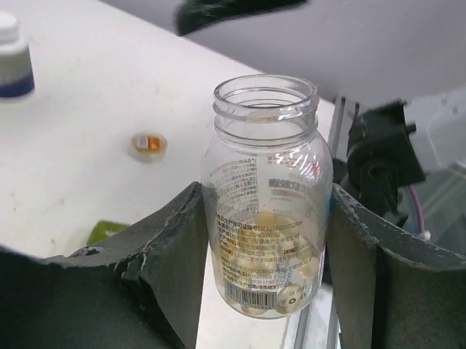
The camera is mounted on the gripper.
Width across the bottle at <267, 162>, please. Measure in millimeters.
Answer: 47 millimeters.
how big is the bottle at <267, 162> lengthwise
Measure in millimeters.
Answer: 99 millimeters.
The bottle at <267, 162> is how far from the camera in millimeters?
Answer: 107 millimeters.
